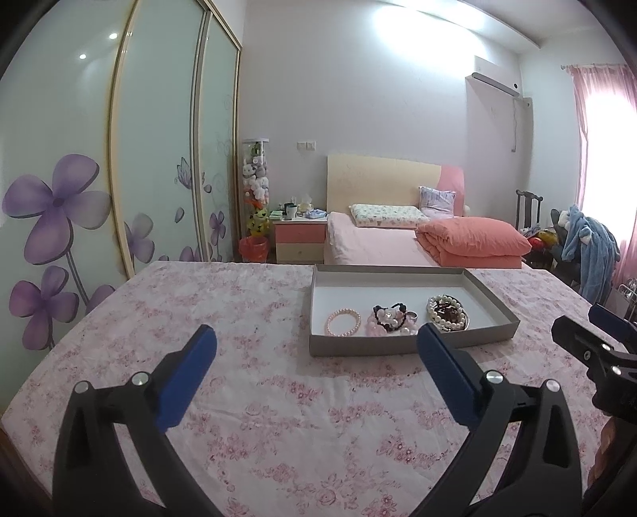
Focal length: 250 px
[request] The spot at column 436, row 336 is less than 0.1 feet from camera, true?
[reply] No
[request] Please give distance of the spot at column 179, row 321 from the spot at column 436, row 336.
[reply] Approximately 1.2 feet
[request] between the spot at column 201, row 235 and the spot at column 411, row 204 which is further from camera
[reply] The spot at column 411, row 204
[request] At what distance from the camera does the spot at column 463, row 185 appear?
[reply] Approximately 7.3 feet
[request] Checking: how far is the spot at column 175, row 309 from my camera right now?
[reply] Approximately 1.2 feet
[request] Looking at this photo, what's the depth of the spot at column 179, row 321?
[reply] Approximately 1.1 feet
